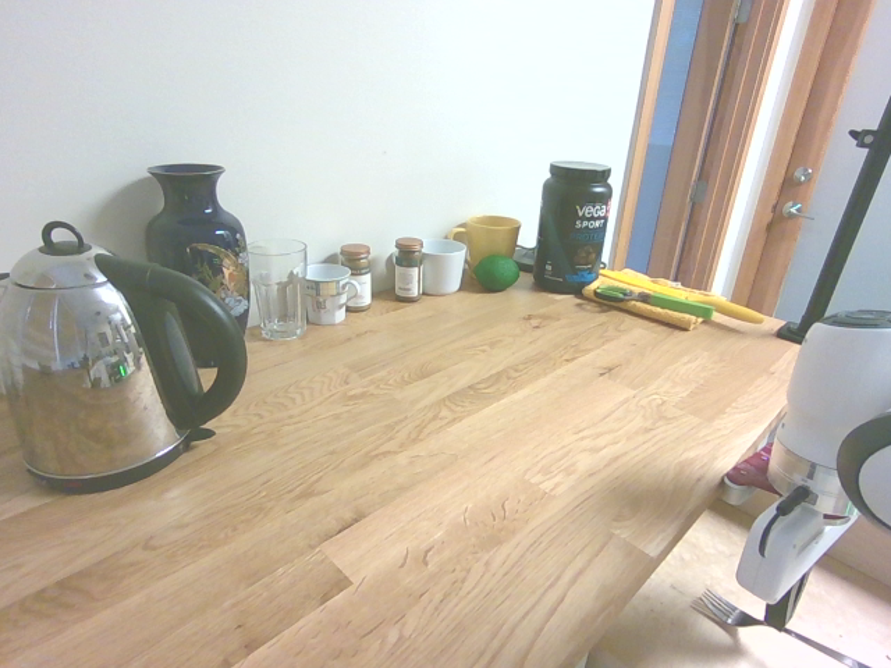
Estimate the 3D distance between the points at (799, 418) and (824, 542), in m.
0.14
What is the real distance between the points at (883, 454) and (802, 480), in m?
0.13
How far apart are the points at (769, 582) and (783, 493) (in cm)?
8.2
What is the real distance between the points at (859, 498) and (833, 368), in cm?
11.4
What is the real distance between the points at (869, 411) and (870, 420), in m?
0.009
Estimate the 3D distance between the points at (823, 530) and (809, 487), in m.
0.07
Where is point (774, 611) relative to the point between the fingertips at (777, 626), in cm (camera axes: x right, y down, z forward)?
-1.1, -2.3, -1.3
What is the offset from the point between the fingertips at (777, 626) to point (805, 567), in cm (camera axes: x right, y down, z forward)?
-2.1, -9.6, -7.6
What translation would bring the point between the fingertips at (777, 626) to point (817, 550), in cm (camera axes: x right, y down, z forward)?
-0.1, -10.7, -6.4
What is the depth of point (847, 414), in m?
0.45
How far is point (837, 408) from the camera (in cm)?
45.6
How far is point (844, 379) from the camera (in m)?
0.45
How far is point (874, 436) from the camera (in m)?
0.38
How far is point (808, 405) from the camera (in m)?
0.47
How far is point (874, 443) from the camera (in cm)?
37.4
